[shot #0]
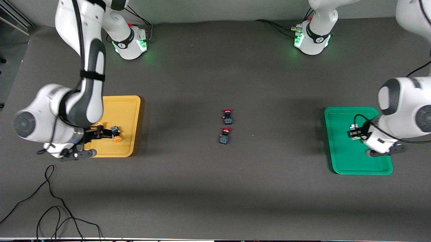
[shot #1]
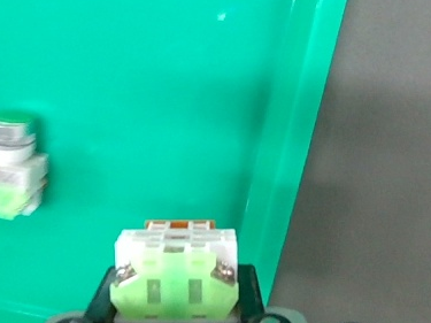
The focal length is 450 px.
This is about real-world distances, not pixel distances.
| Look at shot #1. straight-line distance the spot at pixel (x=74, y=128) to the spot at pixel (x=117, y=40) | 3 inches |
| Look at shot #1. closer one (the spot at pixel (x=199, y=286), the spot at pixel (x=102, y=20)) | the spot at pixel (x=199, y=286) |
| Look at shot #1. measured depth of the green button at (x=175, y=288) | 5 inches |
